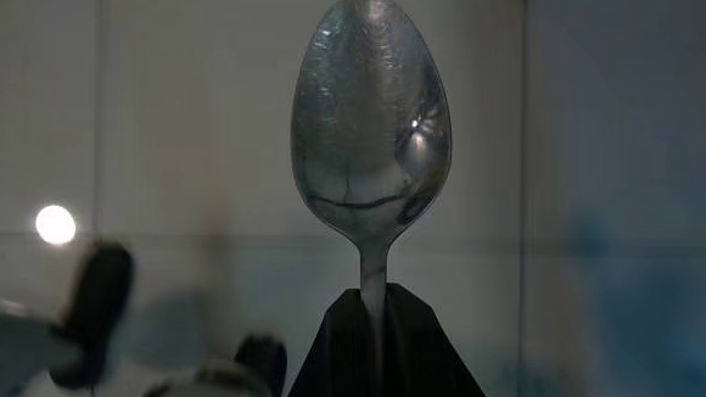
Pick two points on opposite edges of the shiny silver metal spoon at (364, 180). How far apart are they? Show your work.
Actual size ≈ 3.9 cm
Endpoints: (296, 180), (444, 180)
Apparent size = 444 - 296 = 148 px
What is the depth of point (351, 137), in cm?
11.7
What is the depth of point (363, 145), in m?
0.117
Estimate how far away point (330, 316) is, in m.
0.123
